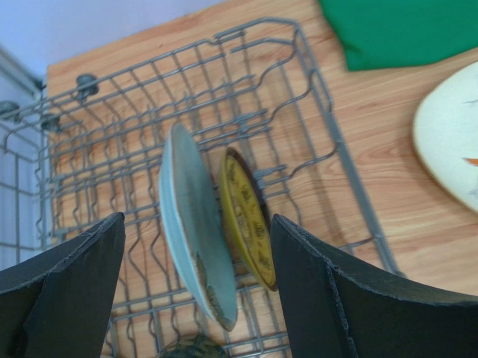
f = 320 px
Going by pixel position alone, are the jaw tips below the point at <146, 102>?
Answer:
yes
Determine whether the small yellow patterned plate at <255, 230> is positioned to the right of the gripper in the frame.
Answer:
yes
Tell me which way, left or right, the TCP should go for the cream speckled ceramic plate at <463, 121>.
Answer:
right
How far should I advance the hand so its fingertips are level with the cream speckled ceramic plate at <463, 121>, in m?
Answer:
0.213
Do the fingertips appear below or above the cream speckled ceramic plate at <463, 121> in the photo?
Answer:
below
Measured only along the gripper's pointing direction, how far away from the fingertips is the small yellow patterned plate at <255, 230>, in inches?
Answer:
4.7
